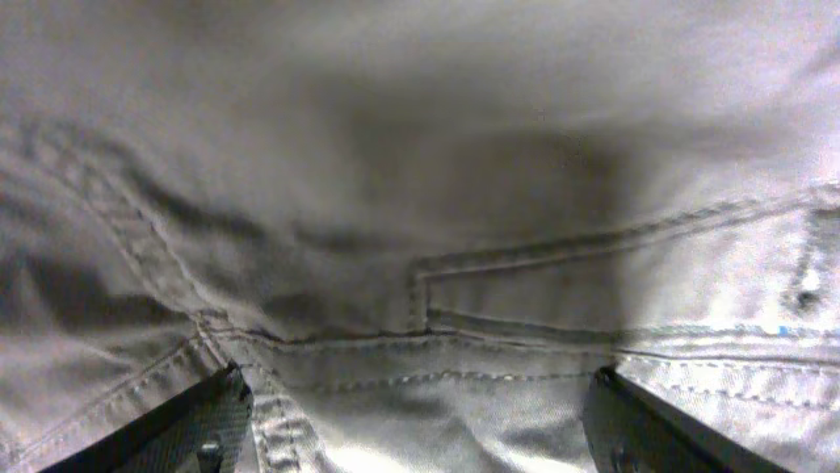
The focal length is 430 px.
What's the hand-relative offset to the grey fabric shirt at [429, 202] in m? Number only. Use signs: + is left and up and forward. -> [-0.003, +0.041, +0.011]
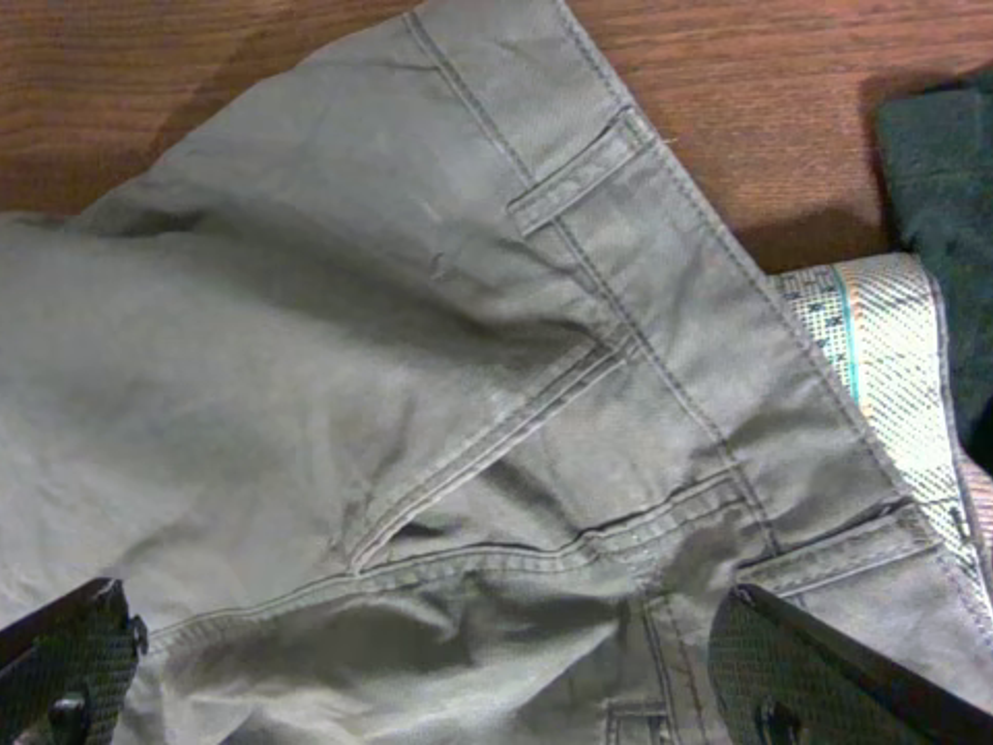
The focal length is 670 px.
What's the hand-relative offset to the dark garment at [981, 141] in m? Number only. Count left and up and forward as positive. -> [-0.154, +0.052, +0.123]
